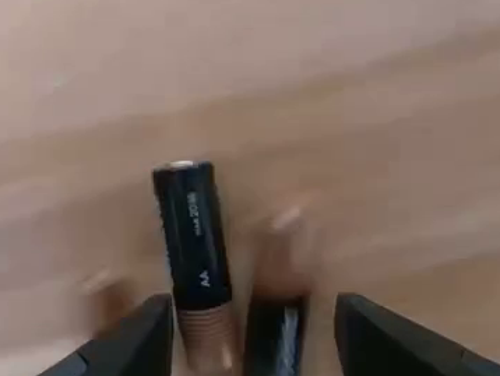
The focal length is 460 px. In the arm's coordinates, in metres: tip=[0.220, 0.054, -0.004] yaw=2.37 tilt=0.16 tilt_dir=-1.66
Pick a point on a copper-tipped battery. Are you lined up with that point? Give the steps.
Copper-tipped battery: pixel (183, 178)
Spot straight below the gripper: (263, 300)
Error right in the image ≈ -0.019 m
Error up in the image ≈ 0.032 m
Image right, in the arm's axes = (cos(yaw), sin(yaw)) = (cos(2.37), sin(2.37)) = (-0.717, 0.697)
Image up, in the arm's axes = (-sin(yaw), cos(yaw)) = (-0.697, -0.717)
Move = error right × image right + error up × image up = -0.019 × (-0.717, 0.697) + 0.032 × (-0.697, -0.717) = (-0.009, -0.036) m
Goal = tip + move = (0.220, 0.054) + (-0.009, -0.036) = (0.211, 0.018) m
Length of the move = √((-0.009)² + (-0.036)²) = 0.037 m
Lined up (within 0.02 m)? 0.037 ≥ 0.02, so no
